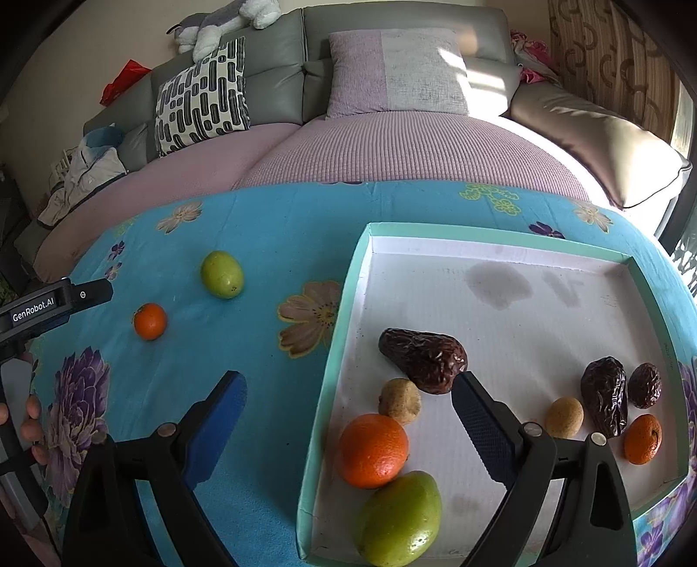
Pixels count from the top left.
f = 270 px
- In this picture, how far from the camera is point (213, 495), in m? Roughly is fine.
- approximately 0.12 m
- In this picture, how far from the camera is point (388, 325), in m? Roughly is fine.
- approximately 0.18 m
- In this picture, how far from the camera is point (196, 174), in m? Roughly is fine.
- approximately 0.48 m
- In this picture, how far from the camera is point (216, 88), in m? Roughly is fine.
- approximately 0.58 m
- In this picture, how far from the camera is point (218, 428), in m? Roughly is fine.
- approximately 0.08 m
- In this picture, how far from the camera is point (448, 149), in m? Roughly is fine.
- approximately 0.37 m
